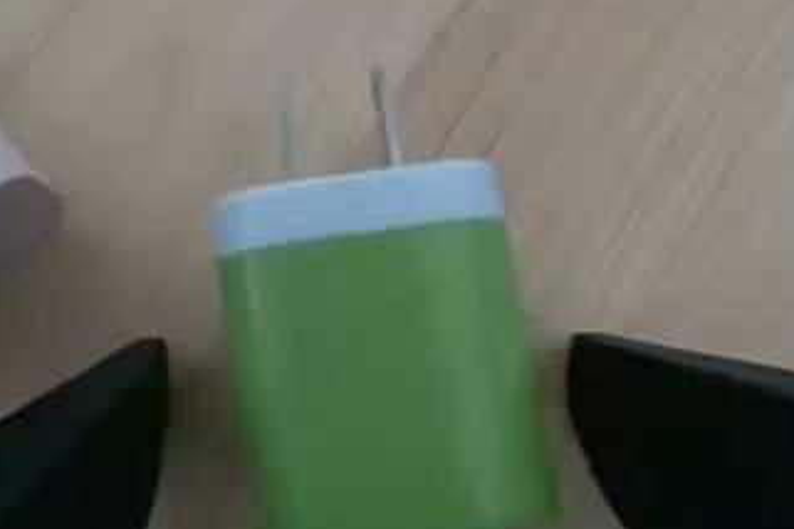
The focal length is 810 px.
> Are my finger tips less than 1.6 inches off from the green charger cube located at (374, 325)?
yes
